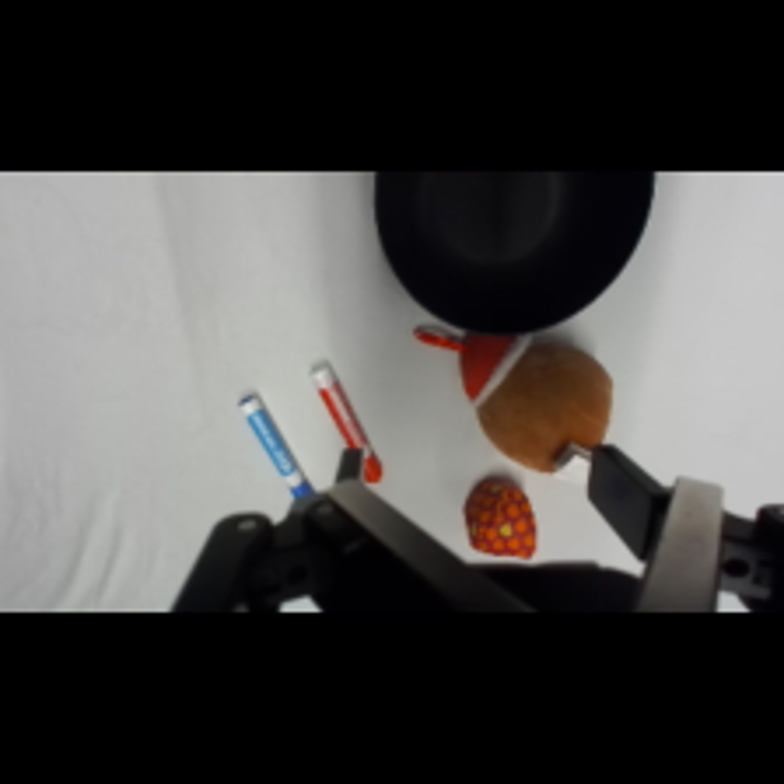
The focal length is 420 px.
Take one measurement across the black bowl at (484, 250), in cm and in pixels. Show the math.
Physical span ≈ 16.4 cm
Edges: (386, 253), (631, 253)
Apparent span = 631 − 386 = 245 px
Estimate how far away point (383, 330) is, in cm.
36.3
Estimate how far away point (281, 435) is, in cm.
40.0
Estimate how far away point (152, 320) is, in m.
0.363
